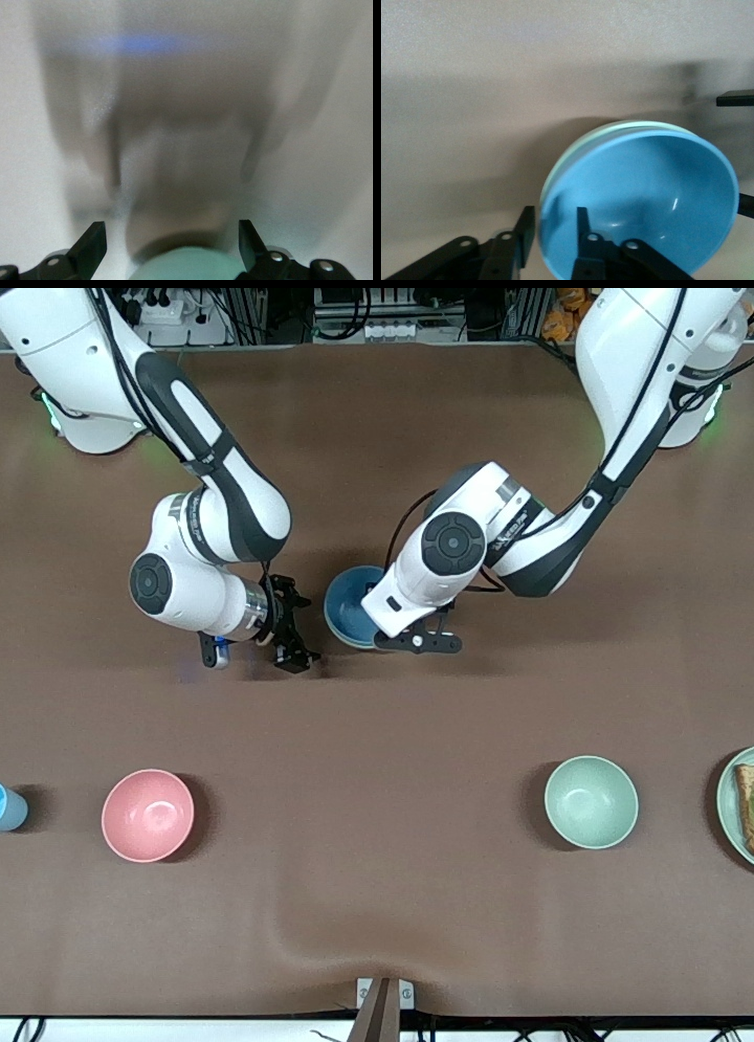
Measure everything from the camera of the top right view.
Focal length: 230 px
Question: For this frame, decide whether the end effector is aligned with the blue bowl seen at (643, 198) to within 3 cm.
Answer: No.

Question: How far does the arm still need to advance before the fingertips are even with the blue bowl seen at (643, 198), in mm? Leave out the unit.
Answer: 35

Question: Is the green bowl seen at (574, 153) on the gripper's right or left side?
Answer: right

